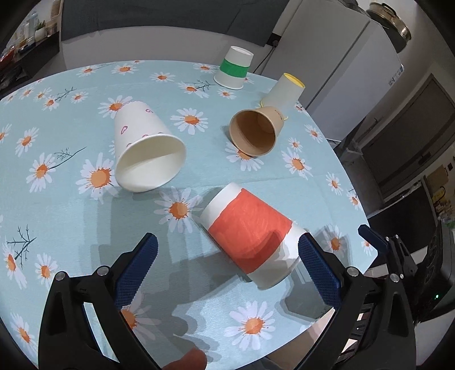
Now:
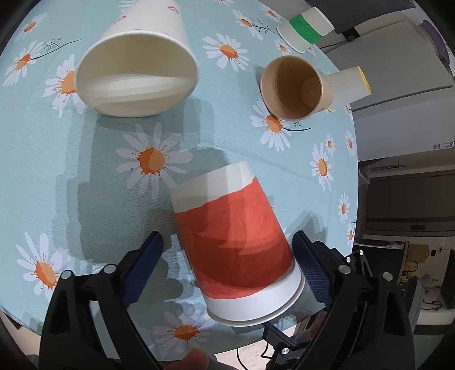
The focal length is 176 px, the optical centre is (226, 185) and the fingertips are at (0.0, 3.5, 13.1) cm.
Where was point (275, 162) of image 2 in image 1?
[258, 178]
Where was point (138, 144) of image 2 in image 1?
[166, 203]
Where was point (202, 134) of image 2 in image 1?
[202, 181]
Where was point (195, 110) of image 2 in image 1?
[191, 168]
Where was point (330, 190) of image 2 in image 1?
[312, 177]
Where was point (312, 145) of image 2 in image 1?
[280, 153]
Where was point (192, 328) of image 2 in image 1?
[258, 320]
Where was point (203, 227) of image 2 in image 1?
[226, 226]
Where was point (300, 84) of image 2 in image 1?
[256, 121]
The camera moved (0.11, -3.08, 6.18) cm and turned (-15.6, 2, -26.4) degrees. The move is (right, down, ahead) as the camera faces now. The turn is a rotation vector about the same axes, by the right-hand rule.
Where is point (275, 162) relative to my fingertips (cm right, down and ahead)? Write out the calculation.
Match in image 1: (258, 178)
Lens distortion: small
Corrected for the turn = (258, 178) rotated by (15.6, -2, 26.4) degrees = (264, 145)
Disparity in y = 145 - 162 = -17 px
Pixels from centre = 145 - 185 = -40 px
Depth = (focal length * move down - pixels from centre * move ahead) / disparity = (176 * (-3.08) - (-40) * 6.18) / (-17) = (-542.08 - (-247.2)) / (-17) = -294.88 / (-17) = 17.3 cm
Right of the camera = (x - centre x) * depth / focal length = (275 - 226) * 17.3 / 176 = 4.8 cm
Down from the camera = (y - centre y) * depth / focal length = (162 - 185) * 17.3 / 176 = -2.3 cm
From the fingertips = (right, down, depth) - fingertips = (4.8, -2.3, 17.3) - (0.0, 3.5, 13.1) = (4.8, -5.8, 4.2) cm
Between the fingers? no
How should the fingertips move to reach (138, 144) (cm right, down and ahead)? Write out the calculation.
Match in image 1: (166, 203)
Lens distortion: too large to triangulate
Depth by eye ≈ 11.2 cm
Right of the camera ≈ -6.3 cm
Down from the camera ≈ -2.9 cm
From the fingertips = (right, down, depth) - fingertips = (-6.3, -2.9, 11.2) - (0.0, 3.5, 13.1) = (-6.3, -6.4, -1.9) cm
Between the fingers? no
